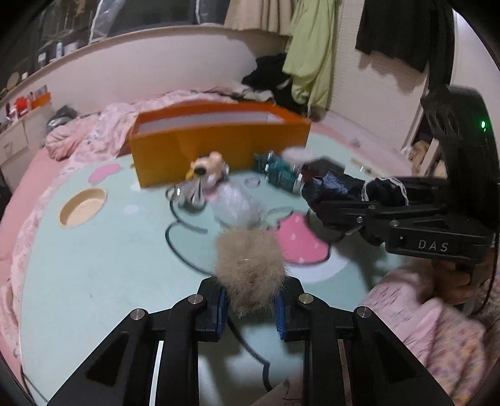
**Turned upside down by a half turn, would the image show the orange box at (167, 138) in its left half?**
No.

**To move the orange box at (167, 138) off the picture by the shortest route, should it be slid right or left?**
Left.

